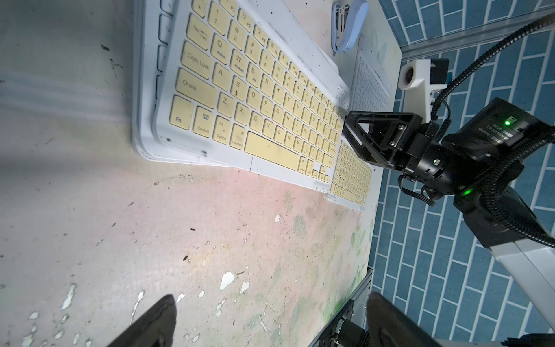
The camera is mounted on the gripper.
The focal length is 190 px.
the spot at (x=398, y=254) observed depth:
27.2 inches
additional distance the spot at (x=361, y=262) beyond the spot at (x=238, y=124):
17.5 inches
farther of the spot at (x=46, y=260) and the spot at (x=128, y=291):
the spot at (x=128, y=291)
